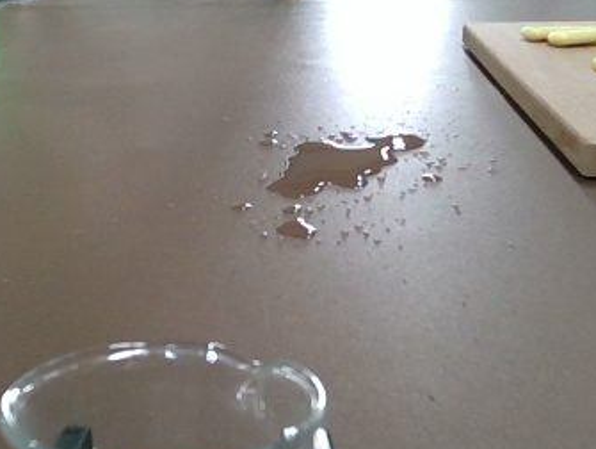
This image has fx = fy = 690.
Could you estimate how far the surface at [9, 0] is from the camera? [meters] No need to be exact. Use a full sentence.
The estimated depth of the surface at [9, 0] from the camera is 1.03 meters.

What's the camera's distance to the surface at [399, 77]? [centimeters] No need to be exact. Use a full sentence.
Along the camera's viewing axis, the surface at [399, 77] is 53 centimeters out.

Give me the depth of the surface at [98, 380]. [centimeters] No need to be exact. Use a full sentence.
The z-distance from the camera to the surface at [98, 380] is 20 centimeters.

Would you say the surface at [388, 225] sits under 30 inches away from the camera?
Yes.

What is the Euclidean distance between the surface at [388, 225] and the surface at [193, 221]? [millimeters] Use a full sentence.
The real-world distance between the surface at [388, 225] and the surface at [193, 221] is approximately 85 millimeters.

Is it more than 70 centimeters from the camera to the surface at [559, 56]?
No.

